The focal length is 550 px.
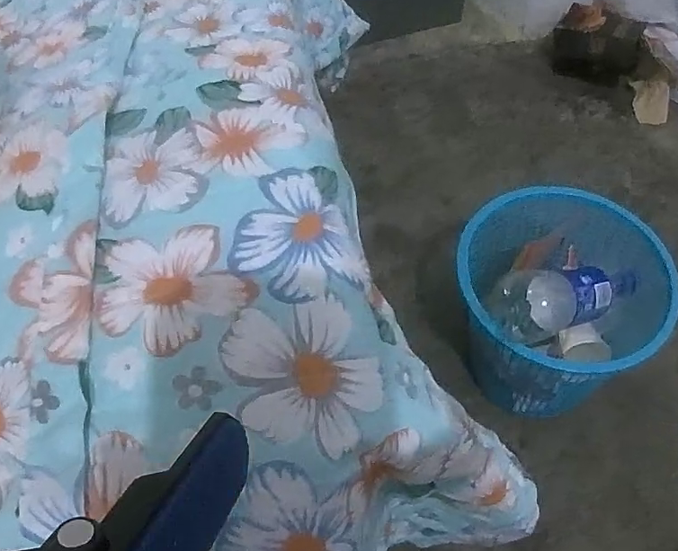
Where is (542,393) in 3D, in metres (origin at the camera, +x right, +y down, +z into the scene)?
(0.227, 0.136, 0.586)

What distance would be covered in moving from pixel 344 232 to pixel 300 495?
4.79 inches

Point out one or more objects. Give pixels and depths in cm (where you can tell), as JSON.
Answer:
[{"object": "blue mesh trash basket", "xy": [639, 350]}, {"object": "plastic bottle", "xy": [563, 296], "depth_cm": 50.9}]

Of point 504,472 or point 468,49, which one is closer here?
point 504,472

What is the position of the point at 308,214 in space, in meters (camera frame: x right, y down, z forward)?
(-0.014, -0.028, 0.251)

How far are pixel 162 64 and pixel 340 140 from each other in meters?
0.704

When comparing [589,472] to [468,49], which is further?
[468,49]

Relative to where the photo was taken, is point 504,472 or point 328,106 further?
point 328,106

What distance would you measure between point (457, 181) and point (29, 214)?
0.795 meters

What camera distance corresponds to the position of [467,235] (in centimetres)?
59.1

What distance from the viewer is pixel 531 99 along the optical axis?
1087 millimetres

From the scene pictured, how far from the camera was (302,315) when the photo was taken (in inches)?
8.61

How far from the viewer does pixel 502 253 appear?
666mm

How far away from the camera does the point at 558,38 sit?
112.3 centimetres

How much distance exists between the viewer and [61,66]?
34.3cm

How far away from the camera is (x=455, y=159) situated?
3.208ft

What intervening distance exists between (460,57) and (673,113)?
51.7cm

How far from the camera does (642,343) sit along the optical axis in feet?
1.715
